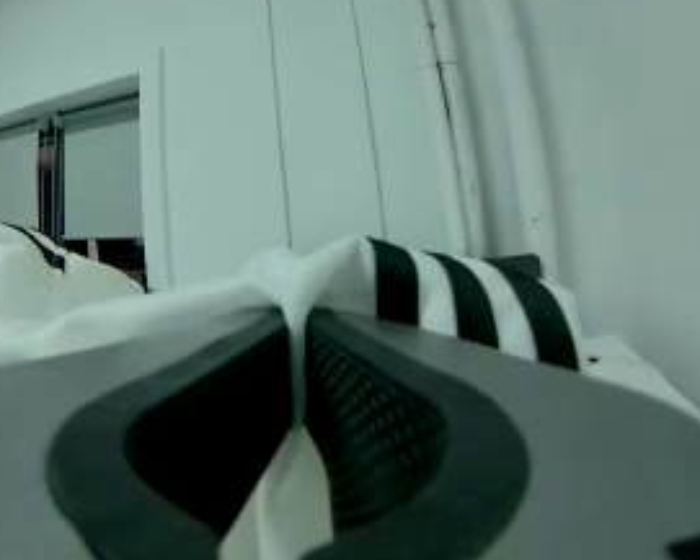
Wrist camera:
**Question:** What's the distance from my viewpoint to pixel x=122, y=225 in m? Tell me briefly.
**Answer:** That's 1.6 meters.

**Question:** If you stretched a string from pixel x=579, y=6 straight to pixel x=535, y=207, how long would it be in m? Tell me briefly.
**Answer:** About 0.6 meters apart.

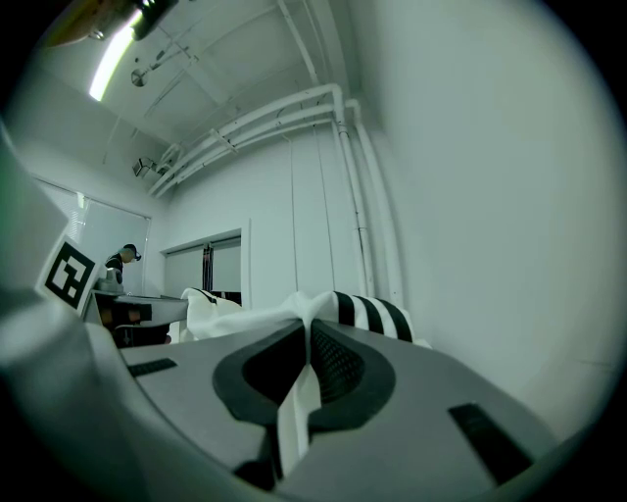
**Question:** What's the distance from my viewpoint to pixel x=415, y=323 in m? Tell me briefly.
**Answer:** That's 0.9 meters.

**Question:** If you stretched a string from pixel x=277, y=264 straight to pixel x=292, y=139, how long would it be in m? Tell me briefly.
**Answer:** About 1.4 meters apart.

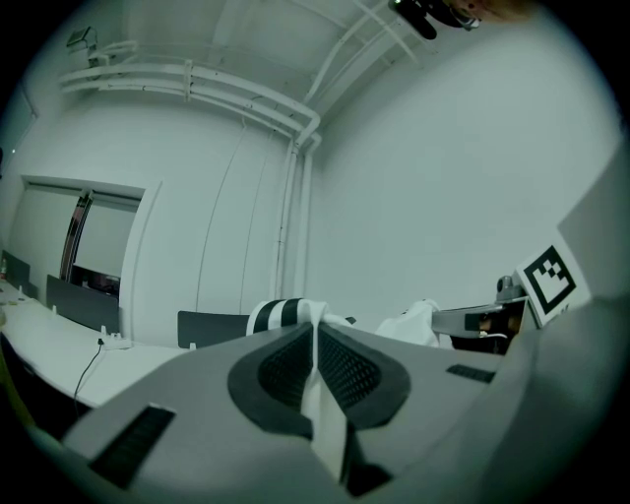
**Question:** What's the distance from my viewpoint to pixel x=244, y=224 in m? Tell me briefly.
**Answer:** That's 1.1 meters.

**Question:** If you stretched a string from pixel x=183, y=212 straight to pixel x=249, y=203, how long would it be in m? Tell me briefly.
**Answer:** About 0.5 meters apart.

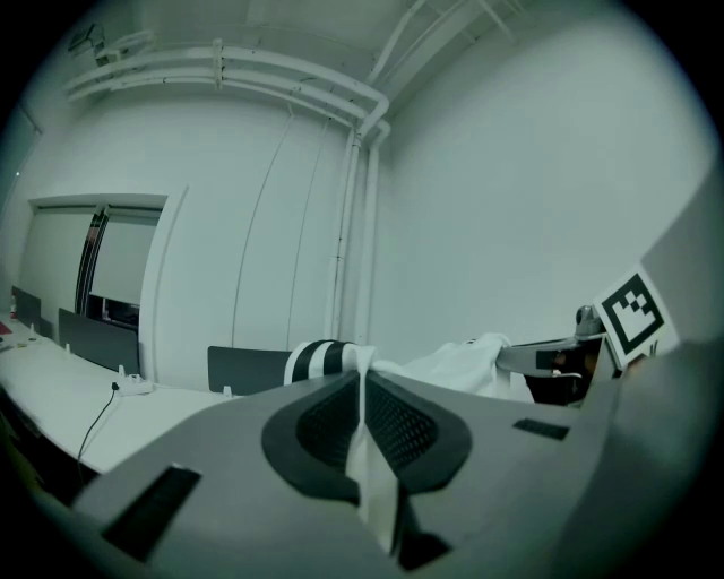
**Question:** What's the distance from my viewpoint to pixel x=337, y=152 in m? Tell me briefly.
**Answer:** That's 1.2 meters.

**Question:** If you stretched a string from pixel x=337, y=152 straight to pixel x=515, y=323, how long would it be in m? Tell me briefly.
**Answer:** About 1.6 meters apart.

